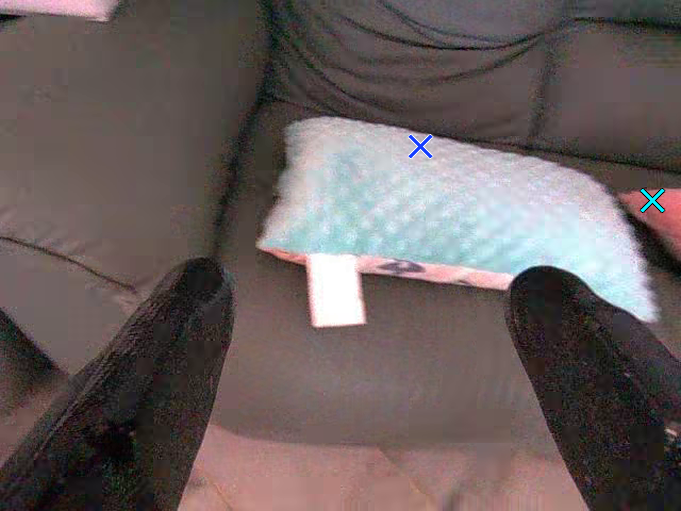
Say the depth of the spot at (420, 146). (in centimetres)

Around 49.1 cm

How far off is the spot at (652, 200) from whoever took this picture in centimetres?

Around 63.6 cm

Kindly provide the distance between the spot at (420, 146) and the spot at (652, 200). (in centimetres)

Around 39.7 cm

